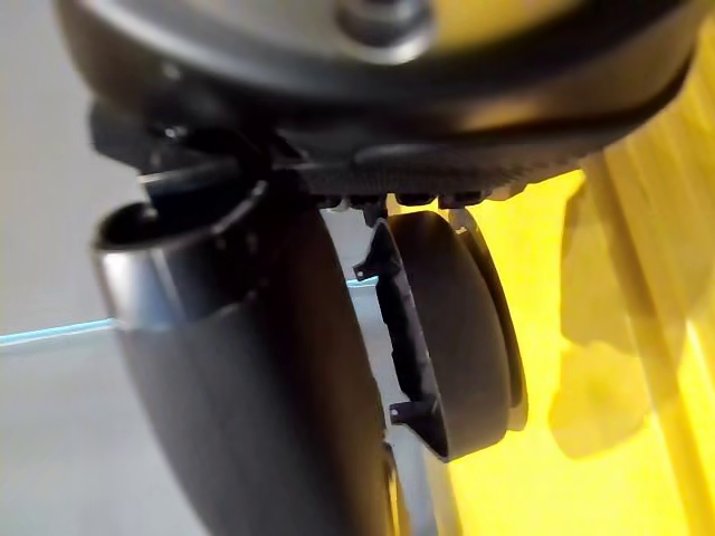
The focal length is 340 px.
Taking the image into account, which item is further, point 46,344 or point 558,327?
point 46,344

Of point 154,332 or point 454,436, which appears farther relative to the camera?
point 454,436

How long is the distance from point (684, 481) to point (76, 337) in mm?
951

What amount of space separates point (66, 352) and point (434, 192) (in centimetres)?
92.7

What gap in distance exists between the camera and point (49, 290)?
0.725 m

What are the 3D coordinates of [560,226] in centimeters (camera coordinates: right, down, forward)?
(7.7, -1.9, 13.3)

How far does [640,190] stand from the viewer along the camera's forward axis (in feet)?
0.331

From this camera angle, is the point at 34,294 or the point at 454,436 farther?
the point at 34,294

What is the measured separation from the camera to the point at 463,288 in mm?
172

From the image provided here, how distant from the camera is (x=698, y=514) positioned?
99mm

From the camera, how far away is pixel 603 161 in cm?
11.0

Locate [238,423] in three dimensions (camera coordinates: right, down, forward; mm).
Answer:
(-19, 22, 50)

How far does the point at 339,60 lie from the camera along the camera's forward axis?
46 mm

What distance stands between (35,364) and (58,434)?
0.158 metres

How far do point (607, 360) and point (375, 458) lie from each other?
0.100 metres

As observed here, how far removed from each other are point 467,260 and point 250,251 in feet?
0.480

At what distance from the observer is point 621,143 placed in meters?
0.103

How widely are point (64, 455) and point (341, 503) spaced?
93.6 cm

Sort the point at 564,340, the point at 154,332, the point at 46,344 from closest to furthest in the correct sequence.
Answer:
the point at 154,332
the point at 564,340
the point at 46,344

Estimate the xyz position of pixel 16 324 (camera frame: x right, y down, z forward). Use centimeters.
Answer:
(-76.2, 10.8, 71.5)

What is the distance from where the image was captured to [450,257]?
175mm

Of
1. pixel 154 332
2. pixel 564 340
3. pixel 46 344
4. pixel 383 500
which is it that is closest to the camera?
pixel 154 332

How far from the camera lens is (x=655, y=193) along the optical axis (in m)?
0.097
